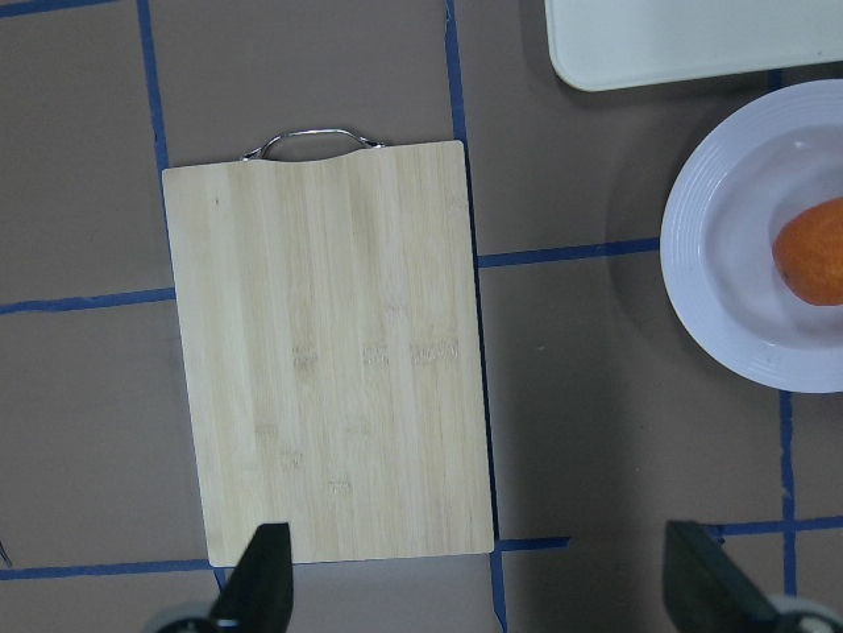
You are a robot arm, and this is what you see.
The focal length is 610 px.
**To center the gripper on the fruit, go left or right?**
Right.

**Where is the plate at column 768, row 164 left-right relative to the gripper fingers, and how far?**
Right: 23.9 cm.

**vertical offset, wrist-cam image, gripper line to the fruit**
Up: 8.0 cm.

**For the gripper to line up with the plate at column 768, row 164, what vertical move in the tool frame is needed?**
Up: 13.8 cm.

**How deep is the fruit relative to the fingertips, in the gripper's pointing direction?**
Around 28.2 cm.

